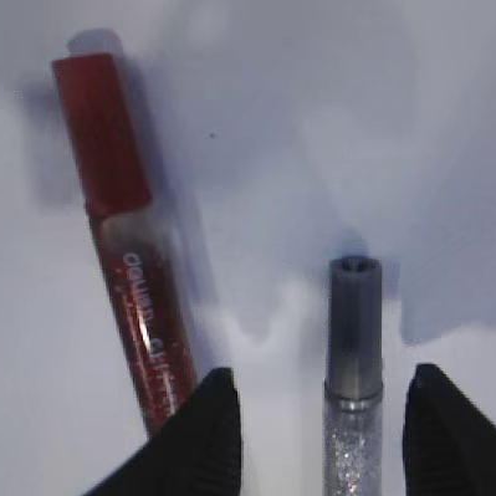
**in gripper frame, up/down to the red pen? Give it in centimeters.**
2.5 cm up

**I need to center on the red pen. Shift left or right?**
left

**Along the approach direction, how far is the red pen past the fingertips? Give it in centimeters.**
2.3 cm

